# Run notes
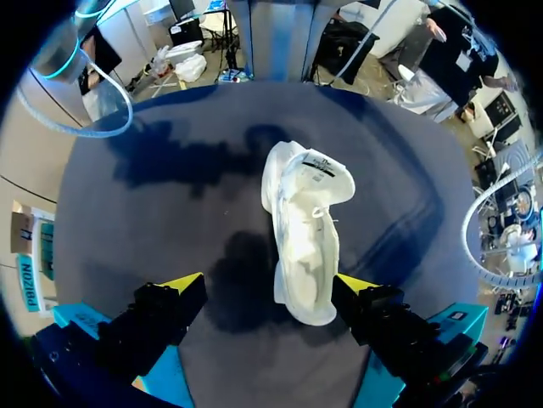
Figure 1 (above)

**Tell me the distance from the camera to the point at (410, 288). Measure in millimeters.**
roughly 279 mm

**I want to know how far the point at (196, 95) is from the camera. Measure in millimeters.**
roughly 387 mm

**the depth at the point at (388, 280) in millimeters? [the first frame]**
roughly 286 mm

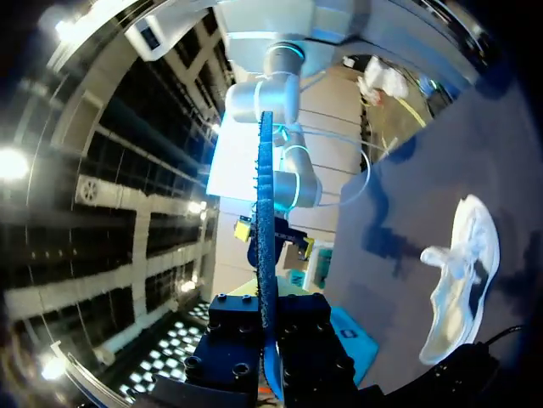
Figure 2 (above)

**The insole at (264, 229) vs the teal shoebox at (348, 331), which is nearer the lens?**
the insole

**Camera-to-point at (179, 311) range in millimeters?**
roughly 5741 mm

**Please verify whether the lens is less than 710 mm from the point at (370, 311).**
yes

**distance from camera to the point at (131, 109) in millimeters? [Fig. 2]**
roughly 2788 mm

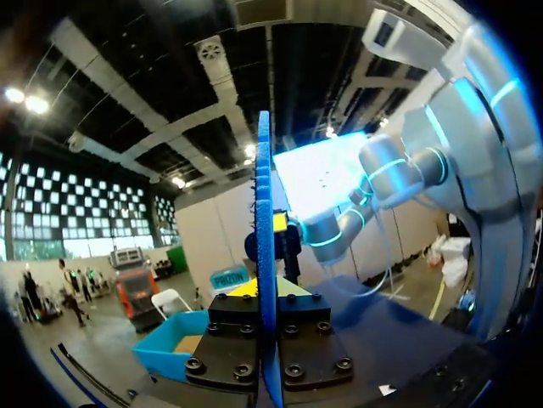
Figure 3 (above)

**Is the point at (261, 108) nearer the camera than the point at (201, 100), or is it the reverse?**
the point at (201, 100)

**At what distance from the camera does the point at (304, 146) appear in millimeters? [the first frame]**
roughly 350 mm

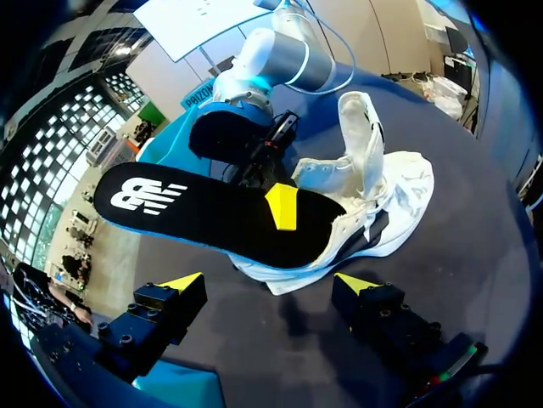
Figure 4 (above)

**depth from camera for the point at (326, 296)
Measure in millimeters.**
roughly 200 mm

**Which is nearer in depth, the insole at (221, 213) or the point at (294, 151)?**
the insole at (221, 213)

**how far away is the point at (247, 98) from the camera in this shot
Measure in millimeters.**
roughly 226 mm

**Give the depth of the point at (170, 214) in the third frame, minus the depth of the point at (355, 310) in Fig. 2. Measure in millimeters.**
6758 mm

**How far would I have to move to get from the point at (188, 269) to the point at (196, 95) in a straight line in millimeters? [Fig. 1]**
roughly 430 mm

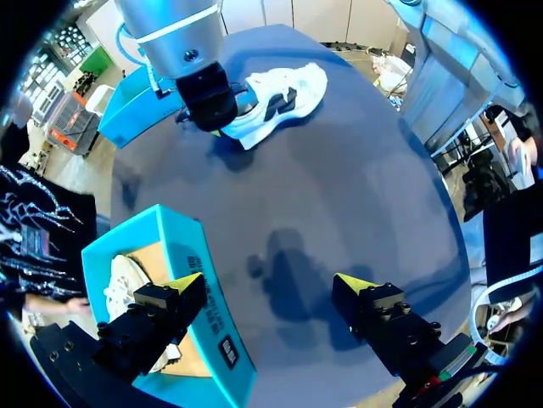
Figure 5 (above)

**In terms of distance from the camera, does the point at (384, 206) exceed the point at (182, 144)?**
no

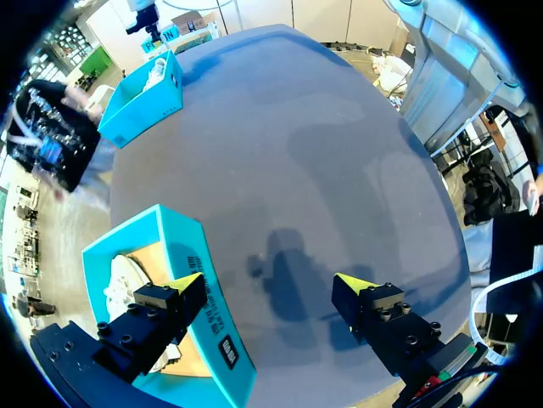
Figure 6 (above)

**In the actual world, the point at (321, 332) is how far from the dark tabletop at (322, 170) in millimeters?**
roughly 339 mm

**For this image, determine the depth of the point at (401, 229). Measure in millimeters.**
roughly 317 mm

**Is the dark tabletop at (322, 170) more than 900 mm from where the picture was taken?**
no

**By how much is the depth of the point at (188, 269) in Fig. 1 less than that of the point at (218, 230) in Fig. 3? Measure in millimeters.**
2235 mm

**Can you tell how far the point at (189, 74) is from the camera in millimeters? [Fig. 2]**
roughly 4105 mm

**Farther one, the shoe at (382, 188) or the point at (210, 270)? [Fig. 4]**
the point at (210, 270)

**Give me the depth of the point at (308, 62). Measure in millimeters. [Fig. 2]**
roughly 452 mm

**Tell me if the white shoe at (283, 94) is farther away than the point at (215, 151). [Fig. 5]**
no

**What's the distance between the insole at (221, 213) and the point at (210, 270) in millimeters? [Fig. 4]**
roughly 214 mm

